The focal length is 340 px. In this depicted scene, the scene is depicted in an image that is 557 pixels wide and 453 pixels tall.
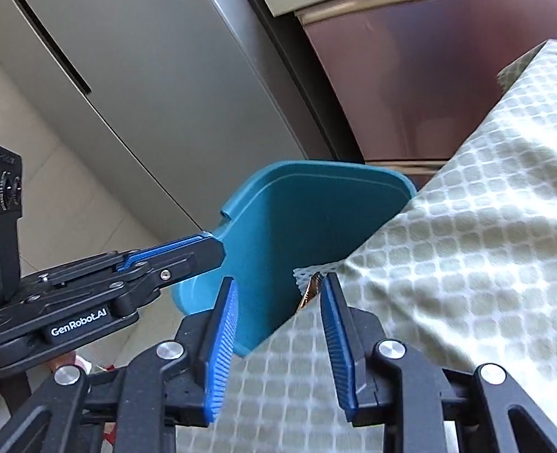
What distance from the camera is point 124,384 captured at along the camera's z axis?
2.63 inches

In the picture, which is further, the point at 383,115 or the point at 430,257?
the point at 383,115

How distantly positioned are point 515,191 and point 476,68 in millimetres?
345

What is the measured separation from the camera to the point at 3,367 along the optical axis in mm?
99

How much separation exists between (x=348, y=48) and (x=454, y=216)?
398mm

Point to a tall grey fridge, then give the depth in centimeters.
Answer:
(95,1), 43.7 centimeters

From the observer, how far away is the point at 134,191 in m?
1.071

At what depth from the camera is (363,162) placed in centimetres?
70.5

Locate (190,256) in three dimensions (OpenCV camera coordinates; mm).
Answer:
(-47, 17, 182)

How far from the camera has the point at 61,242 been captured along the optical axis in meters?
1.082

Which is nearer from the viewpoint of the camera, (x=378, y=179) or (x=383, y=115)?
(x=378, y=179)

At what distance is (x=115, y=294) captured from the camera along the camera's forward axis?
5.03 inches

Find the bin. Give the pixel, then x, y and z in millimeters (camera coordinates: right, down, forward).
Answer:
(302, 229), at (27, 4, 393)

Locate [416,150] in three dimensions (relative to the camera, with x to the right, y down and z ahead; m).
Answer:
(0.246, -0.132, 0.565)

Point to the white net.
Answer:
[309, 273]

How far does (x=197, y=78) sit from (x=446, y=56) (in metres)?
0.391

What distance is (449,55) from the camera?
0.388m

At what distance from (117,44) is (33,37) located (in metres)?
0.344

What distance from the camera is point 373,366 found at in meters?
0.078

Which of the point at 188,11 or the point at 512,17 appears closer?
the point at 512,17
